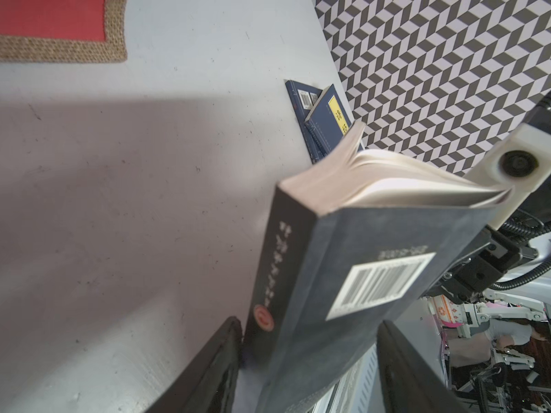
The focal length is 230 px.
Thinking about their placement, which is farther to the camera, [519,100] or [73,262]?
[519,100]

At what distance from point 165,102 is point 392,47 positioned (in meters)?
0.59

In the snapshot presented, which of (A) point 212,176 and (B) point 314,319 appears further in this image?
(A) point 212,176

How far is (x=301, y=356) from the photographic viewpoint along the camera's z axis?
0.09 m

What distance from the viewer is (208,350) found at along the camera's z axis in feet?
0.24

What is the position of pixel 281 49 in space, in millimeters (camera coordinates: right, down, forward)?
(14, -283, 455)

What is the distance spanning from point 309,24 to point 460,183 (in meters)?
0.72

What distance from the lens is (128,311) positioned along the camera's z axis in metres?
0.16

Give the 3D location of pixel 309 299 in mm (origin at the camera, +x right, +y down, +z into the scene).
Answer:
(10, 26, 68)

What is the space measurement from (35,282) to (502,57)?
0.79 meters

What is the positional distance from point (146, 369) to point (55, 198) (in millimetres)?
119

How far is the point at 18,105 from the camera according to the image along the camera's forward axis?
15.3 cm

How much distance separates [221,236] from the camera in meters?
0.24

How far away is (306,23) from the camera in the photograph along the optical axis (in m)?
0.62

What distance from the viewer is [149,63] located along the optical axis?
9.07 inches

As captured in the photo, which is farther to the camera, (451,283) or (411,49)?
(411,49)

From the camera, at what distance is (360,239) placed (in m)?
0.06

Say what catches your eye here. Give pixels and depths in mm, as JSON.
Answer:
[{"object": "dark book", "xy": [356, 257], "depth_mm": 66}, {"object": "canvas bag", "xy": [34, 50], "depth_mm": 159}]
